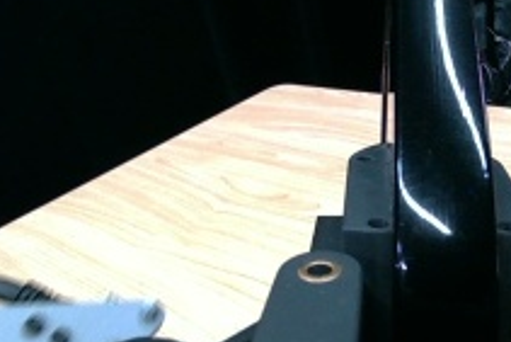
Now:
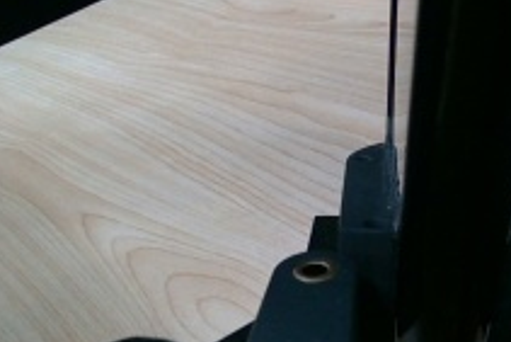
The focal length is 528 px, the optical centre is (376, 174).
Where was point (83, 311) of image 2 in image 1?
out of view
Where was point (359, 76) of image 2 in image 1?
hidden
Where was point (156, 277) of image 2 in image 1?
out of view
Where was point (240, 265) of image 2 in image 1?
out of view
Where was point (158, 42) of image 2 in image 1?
[166, 223]
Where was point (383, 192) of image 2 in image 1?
on the gripper
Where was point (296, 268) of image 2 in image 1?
on the gripper
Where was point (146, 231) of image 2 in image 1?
out of view
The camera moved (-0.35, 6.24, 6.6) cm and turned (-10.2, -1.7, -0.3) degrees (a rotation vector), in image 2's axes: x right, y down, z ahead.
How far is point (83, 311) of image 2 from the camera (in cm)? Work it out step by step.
Same point in image 1: out of view, so can't triangulate
Depth by eye ≈ 20.7 cm
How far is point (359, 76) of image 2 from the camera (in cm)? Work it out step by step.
Same point in image 1: hidden, so can't triangulate
Depth by eye ≈ 31.5 cm
